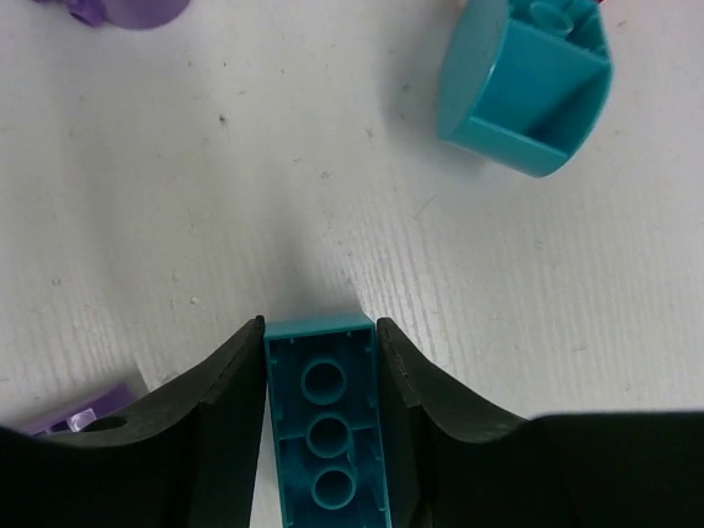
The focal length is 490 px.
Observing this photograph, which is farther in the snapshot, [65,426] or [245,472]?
[65,426]

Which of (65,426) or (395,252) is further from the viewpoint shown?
(395,252)

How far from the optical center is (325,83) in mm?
162

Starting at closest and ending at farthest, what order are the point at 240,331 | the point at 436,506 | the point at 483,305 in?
the point at 436,506
the point at 240,331
the point at 483,305

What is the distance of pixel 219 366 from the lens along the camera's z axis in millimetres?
103

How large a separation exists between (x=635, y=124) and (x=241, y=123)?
0.468 ft

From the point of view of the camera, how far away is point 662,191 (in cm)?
18.3

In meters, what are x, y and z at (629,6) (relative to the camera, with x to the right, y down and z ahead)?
(0.101, -0.094, 0.178)

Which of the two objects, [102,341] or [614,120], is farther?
[614,120]

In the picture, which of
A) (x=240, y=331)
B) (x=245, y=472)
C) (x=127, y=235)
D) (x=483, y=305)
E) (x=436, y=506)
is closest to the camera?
(x=436, y=506)

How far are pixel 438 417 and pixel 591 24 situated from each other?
0.396ft

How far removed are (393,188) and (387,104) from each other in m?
0.029

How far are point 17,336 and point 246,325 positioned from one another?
7.7cm

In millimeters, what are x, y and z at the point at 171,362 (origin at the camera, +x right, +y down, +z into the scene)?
(-59, 32, 158)

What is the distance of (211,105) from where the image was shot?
156mm

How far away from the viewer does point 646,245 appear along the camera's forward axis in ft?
0.602

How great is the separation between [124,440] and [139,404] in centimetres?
2.6

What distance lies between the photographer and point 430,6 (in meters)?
0.166

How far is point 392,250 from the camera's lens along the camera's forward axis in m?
0.168

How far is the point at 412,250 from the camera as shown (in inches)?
6.65

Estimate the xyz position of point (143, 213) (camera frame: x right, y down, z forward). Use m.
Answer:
(-0.067, -0.016, 0.154)

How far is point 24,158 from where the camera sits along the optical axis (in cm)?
14.8

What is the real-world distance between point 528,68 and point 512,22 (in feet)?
0.041
